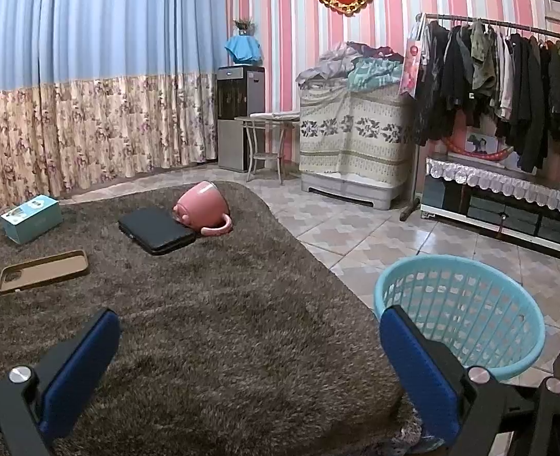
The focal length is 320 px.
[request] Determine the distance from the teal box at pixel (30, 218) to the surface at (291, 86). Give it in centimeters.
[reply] Straight line: 270.2 cm.
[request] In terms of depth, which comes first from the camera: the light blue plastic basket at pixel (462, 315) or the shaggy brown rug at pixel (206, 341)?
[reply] The shaggy brown rug is closer to the camera.
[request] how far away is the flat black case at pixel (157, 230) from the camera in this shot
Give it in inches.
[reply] Looks like 19.3 in.
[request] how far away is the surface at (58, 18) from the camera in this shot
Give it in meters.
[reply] It's roughly 1.602 m from the lens.
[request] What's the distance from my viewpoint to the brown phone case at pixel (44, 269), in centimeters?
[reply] Roughly 37.9 cm from the viewpoint.
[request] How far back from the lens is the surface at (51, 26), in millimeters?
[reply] About 1592 mm from the camera.
